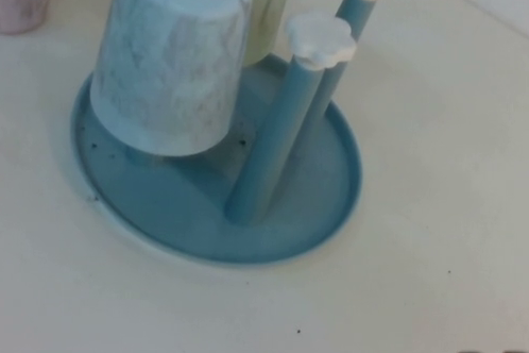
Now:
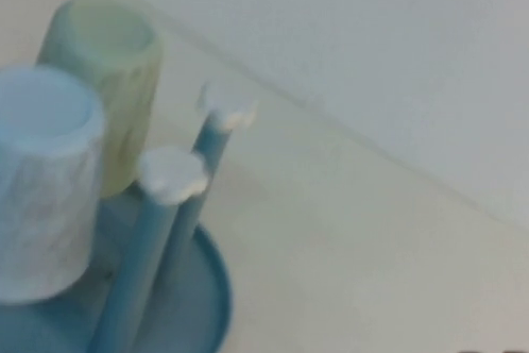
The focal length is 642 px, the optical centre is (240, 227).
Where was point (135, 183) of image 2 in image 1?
[270, 55]
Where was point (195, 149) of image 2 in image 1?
[340, 17]
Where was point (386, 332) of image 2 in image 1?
[515, 220]
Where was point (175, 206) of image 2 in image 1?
[320, 74]
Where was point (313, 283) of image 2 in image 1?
[444, 166]
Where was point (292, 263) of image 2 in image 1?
[424, 145]
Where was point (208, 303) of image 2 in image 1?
[336, 177]
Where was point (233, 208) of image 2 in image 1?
[367, 86]
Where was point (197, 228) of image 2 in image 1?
[329, 105]
